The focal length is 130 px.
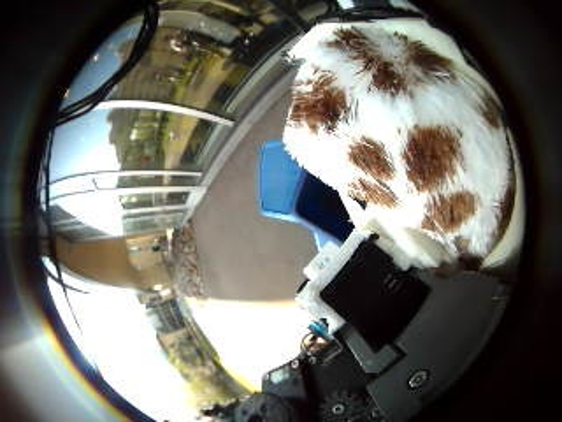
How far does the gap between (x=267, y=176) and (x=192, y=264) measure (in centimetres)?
442.5

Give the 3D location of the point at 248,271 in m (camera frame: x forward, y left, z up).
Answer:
(1.832, 0.465, -0.945)

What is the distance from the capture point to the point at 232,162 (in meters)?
1.887

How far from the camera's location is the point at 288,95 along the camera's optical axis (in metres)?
1.167

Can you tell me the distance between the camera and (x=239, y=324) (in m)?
2.275

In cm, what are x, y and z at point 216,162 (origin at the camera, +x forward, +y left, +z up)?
(188.5, 97.2, 69.2)

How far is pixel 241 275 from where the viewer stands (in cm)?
197.1

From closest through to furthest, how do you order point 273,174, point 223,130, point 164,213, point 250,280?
point 273,174
point 223,130
point 250,280
point 164,213

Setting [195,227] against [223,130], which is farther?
[195,227]

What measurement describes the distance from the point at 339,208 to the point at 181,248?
5.307 m

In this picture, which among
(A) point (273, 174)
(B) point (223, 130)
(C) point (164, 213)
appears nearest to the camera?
(A) point (273, 174)

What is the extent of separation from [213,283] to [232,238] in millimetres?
1917

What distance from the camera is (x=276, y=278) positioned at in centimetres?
148.7

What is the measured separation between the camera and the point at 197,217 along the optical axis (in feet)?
10.090

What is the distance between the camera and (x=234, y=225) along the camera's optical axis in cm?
195.6

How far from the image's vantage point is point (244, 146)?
1.681 m

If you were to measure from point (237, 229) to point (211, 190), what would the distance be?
1.091m

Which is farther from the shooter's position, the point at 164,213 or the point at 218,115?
the point at 164,213

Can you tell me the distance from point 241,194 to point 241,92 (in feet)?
4.109

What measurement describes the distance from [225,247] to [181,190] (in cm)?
140.0

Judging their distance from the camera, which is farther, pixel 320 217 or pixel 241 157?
pixel 241 157

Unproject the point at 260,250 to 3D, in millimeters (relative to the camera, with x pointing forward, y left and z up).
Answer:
(1618, 240, -537)

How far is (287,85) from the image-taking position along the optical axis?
3.434 feet
